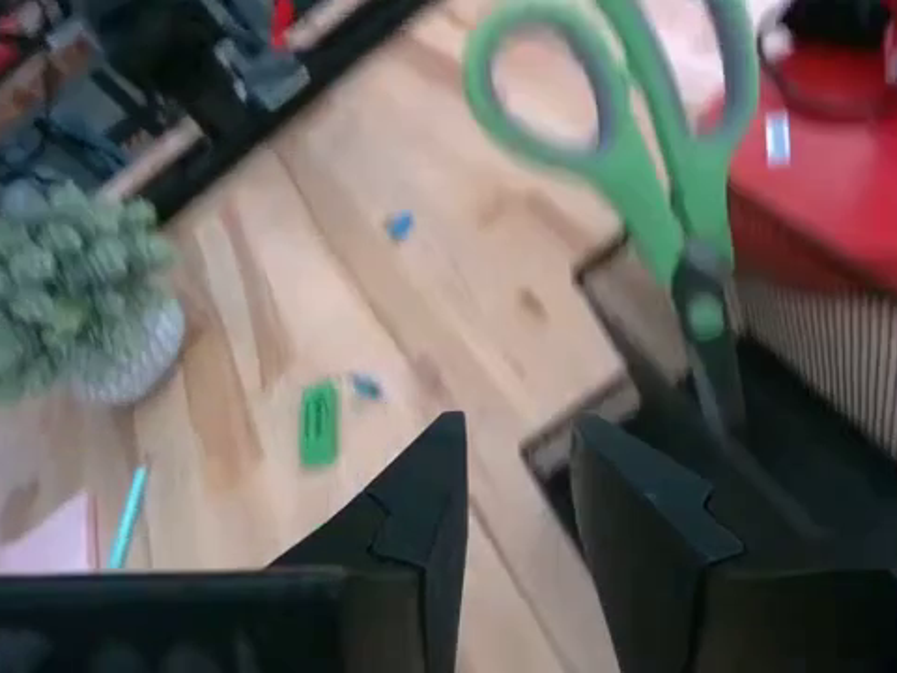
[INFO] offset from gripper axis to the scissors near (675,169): right 1.8 inches, then up 1.5 inches
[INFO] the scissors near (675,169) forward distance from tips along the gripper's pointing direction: 3.2 inches
